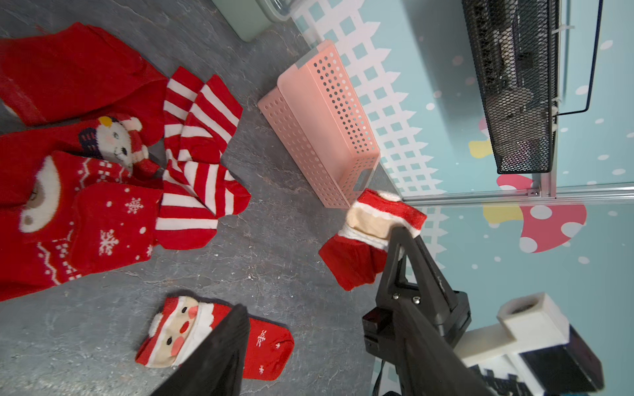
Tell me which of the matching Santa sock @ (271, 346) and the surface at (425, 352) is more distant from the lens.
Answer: The matching Santa sock @ (271, 346).
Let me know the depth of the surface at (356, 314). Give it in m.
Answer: About 0.613 metres.
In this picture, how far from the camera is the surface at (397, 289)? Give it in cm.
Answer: About 22.9 centimetres.
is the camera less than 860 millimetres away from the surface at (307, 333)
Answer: Yes.
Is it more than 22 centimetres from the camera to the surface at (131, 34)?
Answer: Yes.
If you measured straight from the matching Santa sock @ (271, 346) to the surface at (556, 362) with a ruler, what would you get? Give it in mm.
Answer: About 391 millimetres.
